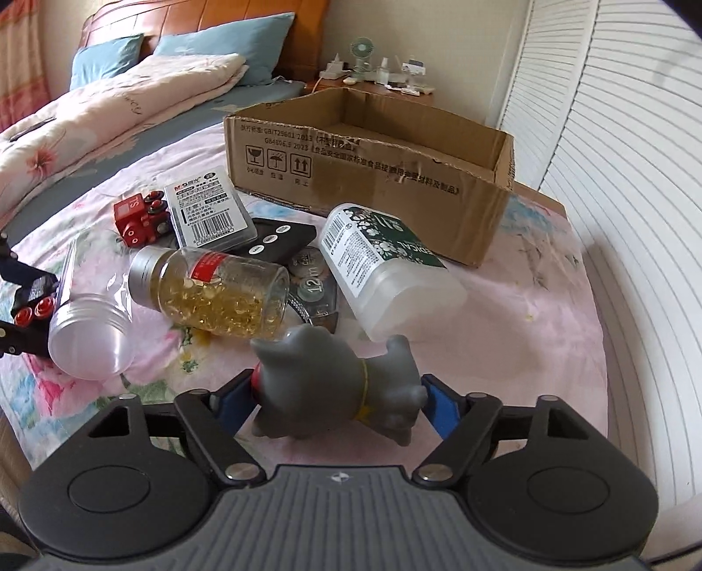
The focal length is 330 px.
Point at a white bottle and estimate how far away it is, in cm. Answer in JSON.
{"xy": [395, 286], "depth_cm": 16.1}
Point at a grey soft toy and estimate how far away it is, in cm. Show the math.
Position in the image: (310, 383)
Endpoints: (252, 378), (425, 389)
Apparent size = sqrt((425 - 252)^2 + (389 - 378)^2) = 173 px
Physical size: about 6.5 cm
Depth = focal length * physical size / apparent size = 330 * 6.5 / 173 = 12.4 cm
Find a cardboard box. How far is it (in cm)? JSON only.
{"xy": [437, 169], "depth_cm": 20.7}
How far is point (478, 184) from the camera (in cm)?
20.0
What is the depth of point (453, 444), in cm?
6.6
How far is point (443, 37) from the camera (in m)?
1.03
